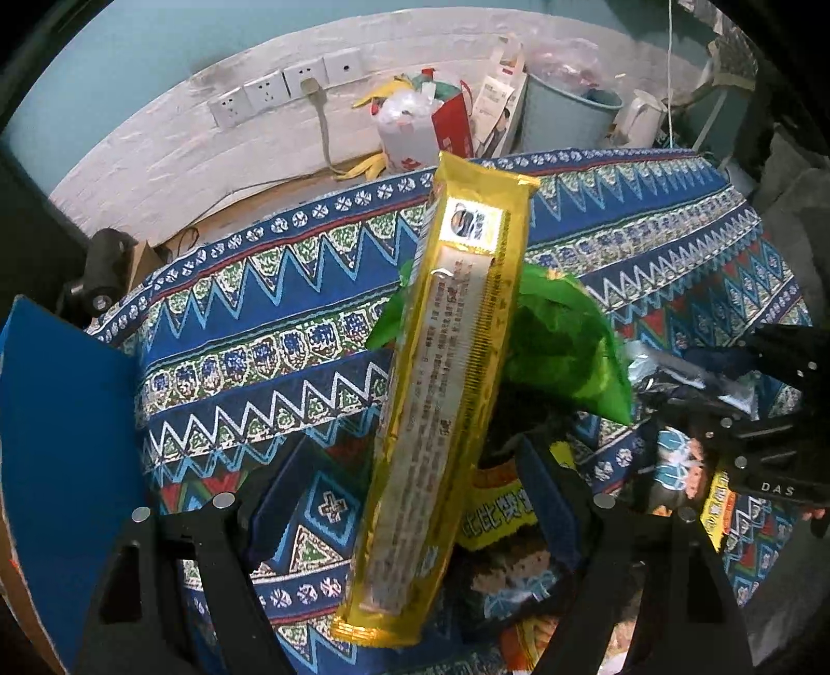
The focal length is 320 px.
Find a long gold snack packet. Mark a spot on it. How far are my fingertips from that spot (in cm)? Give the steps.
Where the fingertips would meet: pixel (412, 433), depth ≈ 13.1 cm
Long gold snack packet: pixel (445, 395), depth ≈ 9.4 cm
Forward = object depth - fingertip depth = 9.4 - 13.1 = -3.7 cm
Right of the fingertips ≈ 1.0 cm
Down from the fingertips ≈ -2.1 cm
Total distance = √(forward² + right² + down²) = √((-3.7)² + 1.0² + (-2.1)²) = 4.4 cm
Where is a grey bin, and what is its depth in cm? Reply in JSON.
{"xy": [565, 115], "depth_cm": 47.8}
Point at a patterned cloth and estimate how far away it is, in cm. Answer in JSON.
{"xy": [270, 333], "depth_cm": 16.5}
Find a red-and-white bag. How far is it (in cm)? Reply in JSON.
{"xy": [430, 130], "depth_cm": 45.5}
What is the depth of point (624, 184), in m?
0.191
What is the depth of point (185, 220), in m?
0.640
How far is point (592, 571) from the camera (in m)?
0.047
